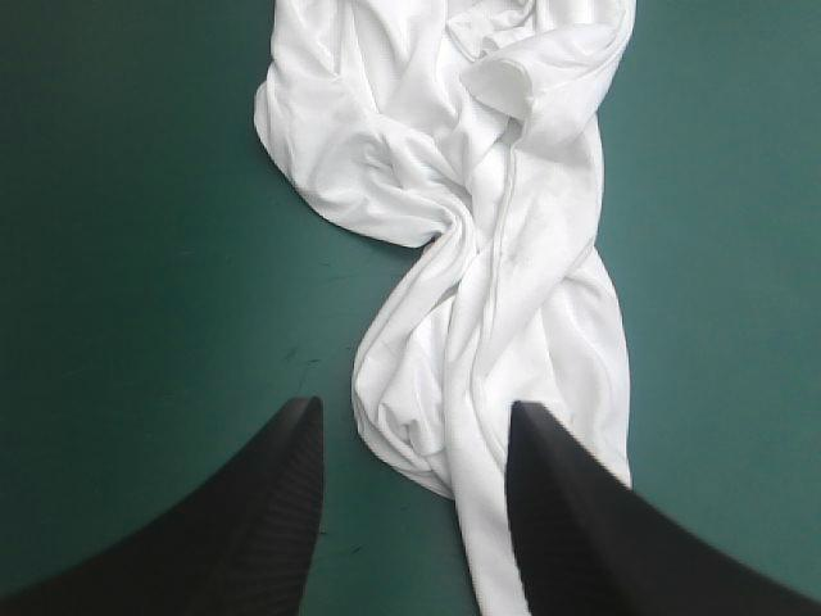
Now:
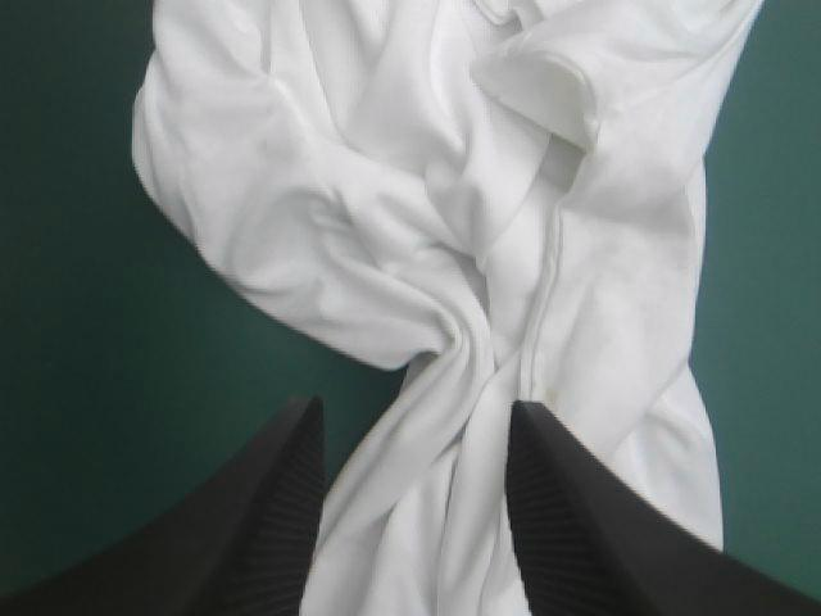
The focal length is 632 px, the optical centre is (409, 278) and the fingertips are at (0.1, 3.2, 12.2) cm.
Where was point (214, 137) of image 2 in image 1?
[308, 109]
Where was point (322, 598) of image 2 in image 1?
[370, 380]
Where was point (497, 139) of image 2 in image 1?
[476, 113]
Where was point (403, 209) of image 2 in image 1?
[420, 148]
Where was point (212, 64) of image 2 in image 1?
[308, 69]
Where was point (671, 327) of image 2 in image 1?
[583, 224]
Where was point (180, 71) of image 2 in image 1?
[288, 72]
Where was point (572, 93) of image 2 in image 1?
[518, 81]
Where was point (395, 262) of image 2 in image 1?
[414, 187]
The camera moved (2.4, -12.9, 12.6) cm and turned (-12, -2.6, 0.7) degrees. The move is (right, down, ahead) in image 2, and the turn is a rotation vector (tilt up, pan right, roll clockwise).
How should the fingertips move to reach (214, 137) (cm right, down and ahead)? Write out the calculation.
Same point in image 1: (308, 109)
Lens distortion: small
Corrected for the turn = (308, 109) rotated by (12, 2.6, -0.7) degrees = (327, -41)
Shift in y = -41 - 137 = -178 px
Pixels from centre = -41 - 278 = -319 px
Depth = (focal length · move down - pixels from centre · move ahead) / shift = (632 · (-12.9) - (-319) · 12.6) / (-178) = (-8152.8 - (-4019.4)) / (-178) = -4133.4 / (-178) = 23.2 cm
Right of the camera = (x - centre x) · depth / focal length = (214 - 409) · 23.2 / 632 = -7.2 cm
Down from the camera = (y - centre y) · depth / focal length = (137 - 278) · 23.2 / 632 = -5.2 cm
Offset = (right, down, depth) - fingertips = (-7.2, -5.2, 23.2) - (0.1, 3.2, 12.2) = (-7.3, -8.4, 11.0) cm
Would the fingertips close on that exact spot? no
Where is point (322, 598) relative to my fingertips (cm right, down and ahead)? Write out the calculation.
Same point in image 1: (370, 380)
Lens distortion: small
Corrected for the turn = (370, 380) rotated by (12, 2.6, -0.7) degrees = (400, 247)
Shift in y = 247 - 598 = -351 px
Pixels from centre = 247 - 278 = -31 px
Depth = (focal length · move down - pixels from centre · move ahead) / shift = (632 · (-12.9) - (-31) · 12.6) / (-351) = (-8152.8 - (-390.6)) / (-351) = -7762.2 / (-351) = 22.1 cm
Right of the camera = (x - centre x) · depth / focal length = (322 - 409) · 22.1 / 632 = -3.0 cm
Down from the camera = (y - centre y) · depth / focal length = (598 - 278) · 22.1 / 632 = 11.2 cm
Offset = (right, down, depth) - fingertips = (-3.0, 11.2, 22.1) - (0.1, 3.2, 12.2) = (-3.1, 8.0, 9.9) cm
Would the fingertips close on that exact spot? no
